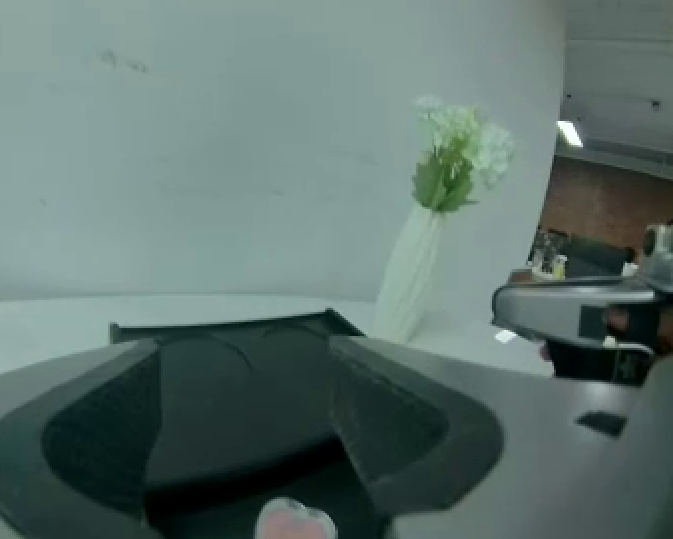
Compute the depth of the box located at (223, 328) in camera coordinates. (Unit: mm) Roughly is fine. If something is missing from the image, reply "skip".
~288 mm
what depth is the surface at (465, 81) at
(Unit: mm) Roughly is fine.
~721 mm
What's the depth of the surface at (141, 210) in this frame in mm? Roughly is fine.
~347 mm
